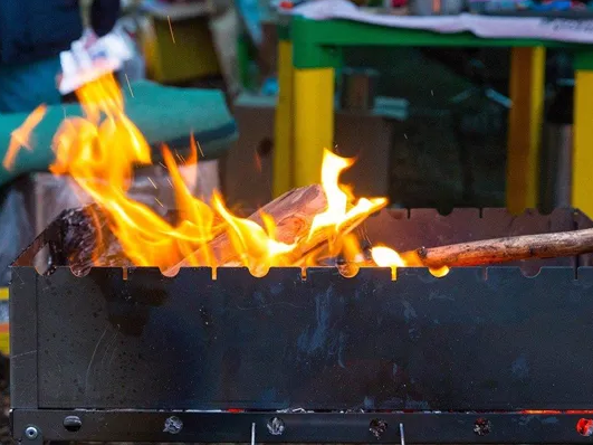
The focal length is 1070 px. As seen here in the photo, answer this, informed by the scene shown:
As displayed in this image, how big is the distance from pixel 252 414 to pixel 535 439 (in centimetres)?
52

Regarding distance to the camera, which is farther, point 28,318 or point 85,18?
point 85,18

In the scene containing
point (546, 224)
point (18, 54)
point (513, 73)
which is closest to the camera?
point (546, 224)

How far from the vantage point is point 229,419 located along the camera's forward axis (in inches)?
76.6

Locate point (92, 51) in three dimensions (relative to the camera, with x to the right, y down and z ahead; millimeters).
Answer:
(-844, -703, 4412)

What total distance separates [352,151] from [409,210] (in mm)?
2891

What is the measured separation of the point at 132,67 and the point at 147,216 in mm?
4596

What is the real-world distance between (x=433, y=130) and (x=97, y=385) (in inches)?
233

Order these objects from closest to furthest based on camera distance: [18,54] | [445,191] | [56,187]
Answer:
[56,187] < [18,54] < [445,191]

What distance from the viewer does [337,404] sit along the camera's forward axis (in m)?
1.96

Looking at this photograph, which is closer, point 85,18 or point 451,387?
point 451,387

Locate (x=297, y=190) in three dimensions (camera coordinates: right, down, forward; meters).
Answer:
(0.00, -0.07, 2.33)

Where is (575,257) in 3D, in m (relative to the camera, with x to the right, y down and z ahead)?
(0.66, 0.08, 2.52)

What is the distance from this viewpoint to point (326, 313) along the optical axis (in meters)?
1.93

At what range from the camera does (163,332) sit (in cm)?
194

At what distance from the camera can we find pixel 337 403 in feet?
6.42

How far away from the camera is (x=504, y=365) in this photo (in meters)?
1.94

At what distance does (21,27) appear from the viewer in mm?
4277

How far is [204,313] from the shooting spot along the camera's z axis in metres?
1.93

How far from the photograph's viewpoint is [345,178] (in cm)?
528

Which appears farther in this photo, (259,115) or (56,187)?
(259,115)

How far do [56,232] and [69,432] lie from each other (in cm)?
60

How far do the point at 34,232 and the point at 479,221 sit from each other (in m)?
1.89
